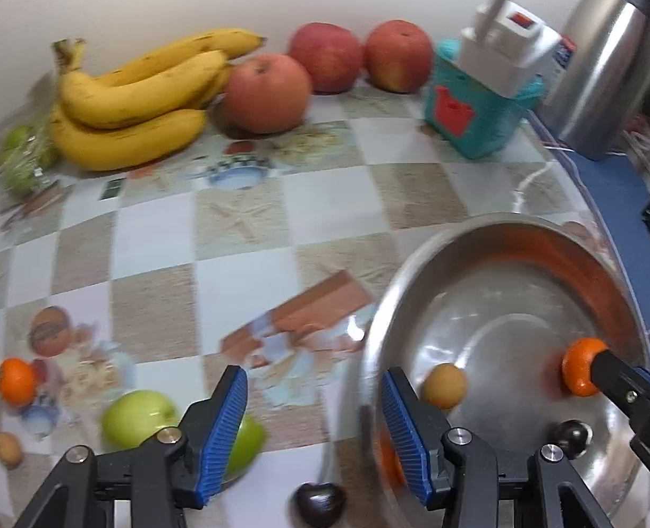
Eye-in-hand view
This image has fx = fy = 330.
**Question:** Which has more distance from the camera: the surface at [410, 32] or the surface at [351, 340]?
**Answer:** the surface at [410, 32]

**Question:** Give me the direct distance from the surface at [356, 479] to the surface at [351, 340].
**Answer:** 82 millimeters

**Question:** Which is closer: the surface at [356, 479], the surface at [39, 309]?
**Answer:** the surface at [356, 479]

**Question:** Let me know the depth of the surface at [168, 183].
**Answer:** 235 millimeters

